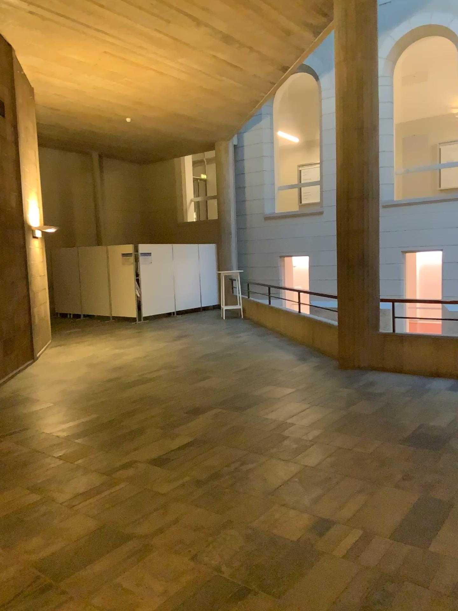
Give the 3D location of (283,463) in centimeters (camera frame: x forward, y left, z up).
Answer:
(373, -41, -121)

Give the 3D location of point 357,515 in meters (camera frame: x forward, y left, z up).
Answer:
(2.95, -0.76, -1.26)

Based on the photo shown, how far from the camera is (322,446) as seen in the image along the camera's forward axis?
4023mm

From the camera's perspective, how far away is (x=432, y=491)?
321 cm

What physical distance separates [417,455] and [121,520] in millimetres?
2187

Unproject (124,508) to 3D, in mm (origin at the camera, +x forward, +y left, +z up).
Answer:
(3121, 640, -1290)

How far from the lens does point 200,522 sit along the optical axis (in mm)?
2926

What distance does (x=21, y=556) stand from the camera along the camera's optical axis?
2.65m

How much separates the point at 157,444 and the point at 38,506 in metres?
1.16

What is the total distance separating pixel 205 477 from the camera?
11.6 ft

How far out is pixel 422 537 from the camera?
271cm

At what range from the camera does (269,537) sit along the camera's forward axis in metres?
2.76

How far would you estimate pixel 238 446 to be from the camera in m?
4.08

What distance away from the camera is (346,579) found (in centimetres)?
239
